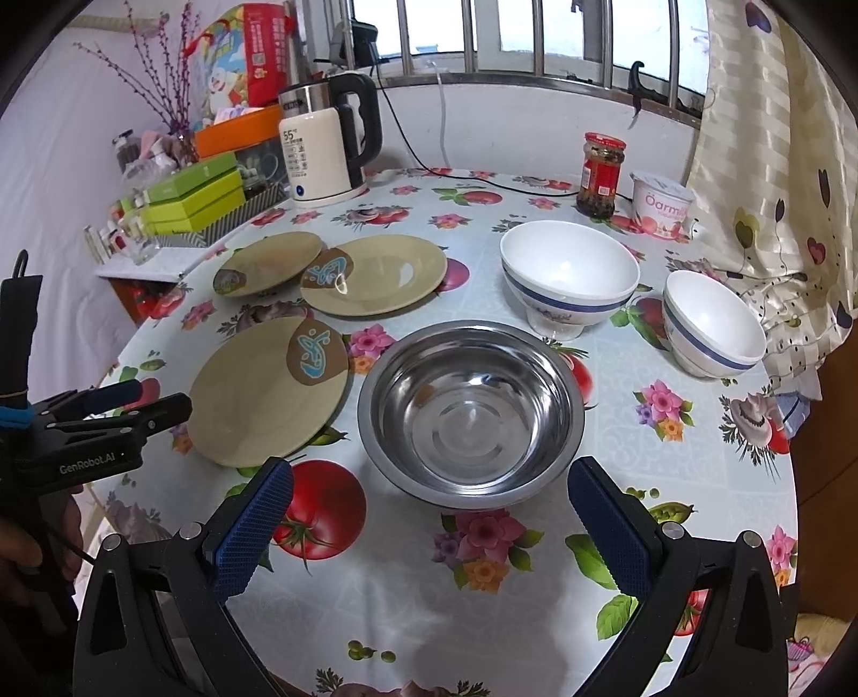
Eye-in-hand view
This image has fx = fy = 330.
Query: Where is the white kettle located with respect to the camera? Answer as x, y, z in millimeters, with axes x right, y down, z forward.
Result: [-177, -350, 453]
